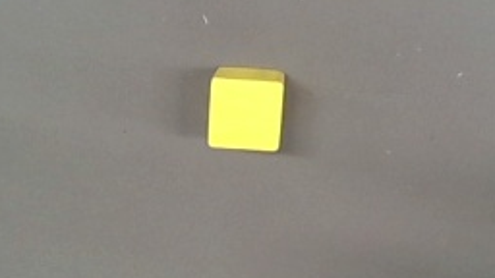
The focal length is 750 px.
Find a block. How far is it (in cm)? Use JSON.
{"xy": [246, 93], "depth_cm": 51.4}
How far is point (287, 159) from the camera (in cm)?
57.6
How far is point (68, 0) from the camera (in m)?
0.548
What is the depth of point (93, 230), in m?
0.588
